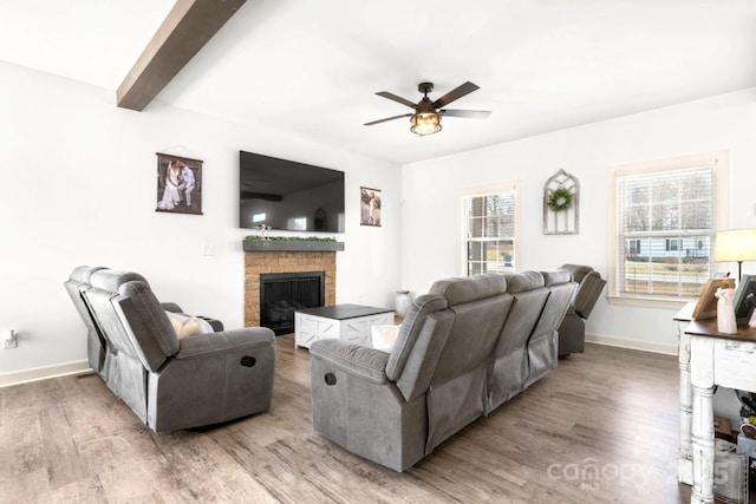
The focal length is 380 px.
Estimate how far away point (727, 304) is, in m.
1.562
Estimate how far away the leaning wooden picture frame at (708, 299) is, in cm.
188.1
